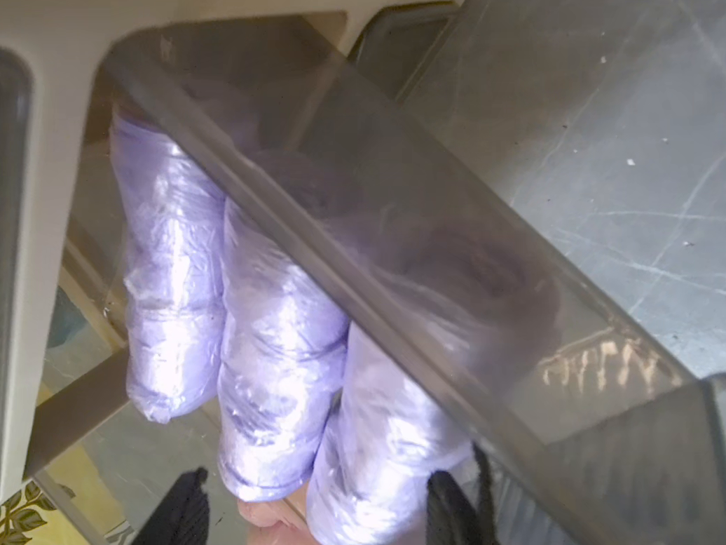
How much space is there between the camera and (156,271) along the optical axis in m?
0.123

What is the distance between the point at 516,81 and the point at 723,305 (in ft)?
0.340

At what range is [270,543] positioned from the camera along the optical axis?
359 millimetres

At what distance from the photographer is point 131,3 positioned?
56 mm

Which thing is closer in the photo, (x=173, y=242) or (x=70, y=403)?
(x=173, y=242)

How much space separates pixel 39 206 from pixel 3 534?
698mm

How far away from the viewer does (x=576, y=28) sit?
168mm

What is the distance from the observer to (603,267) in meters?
0.200

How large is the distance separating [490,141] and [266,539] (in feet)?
1.024

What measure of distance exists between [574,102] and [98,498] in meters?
0.721

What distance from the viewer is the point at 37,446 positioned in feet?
0.583

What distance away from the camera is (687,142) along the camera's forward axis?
0.556 feet

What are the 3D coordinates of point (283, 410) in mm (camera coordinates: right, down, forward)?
(-21, 32, 121)

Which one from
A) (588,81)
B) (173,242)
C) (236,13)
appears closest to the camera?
(236,13)

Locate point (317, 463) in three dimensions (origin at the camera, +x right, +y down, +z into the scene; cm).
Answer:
(-1.3, 4.8, 13.5)

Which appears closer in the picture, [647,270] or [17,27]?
[17,27]

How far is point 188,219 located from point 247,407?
4.8 cm

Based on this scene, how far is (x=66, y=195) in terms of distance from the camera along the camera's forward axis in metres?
0.071

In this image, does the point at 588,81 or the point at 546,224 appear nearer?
the point at 588,81

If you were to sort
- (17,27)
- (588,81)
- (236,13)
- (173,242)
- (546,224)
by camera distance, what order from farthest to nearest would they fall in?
(546,224) → (588,81) → (173,242) → (236,13) → (17,27)

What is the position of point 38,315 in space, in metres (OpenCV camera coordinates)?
(-0.068, 0.008, 0.092)

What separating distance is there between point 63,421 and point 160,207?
0.420 ft

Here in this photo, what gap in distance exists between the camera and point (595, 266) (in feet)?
0.659
